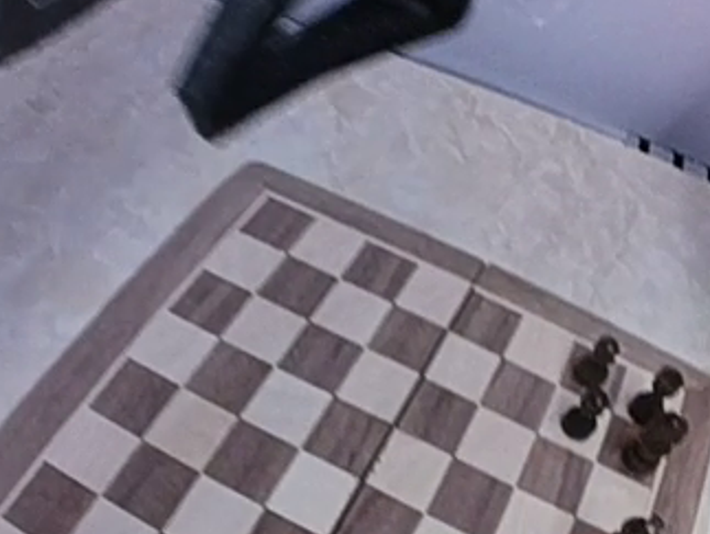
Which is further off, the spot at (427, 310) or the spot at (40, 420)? The spot at (427, 310) is more distant.
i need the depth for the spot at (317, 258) Roughly 39.0 cm.
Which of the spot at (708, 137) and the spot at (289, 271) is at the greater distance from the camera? The spot at (708, 137) is the more distant one.
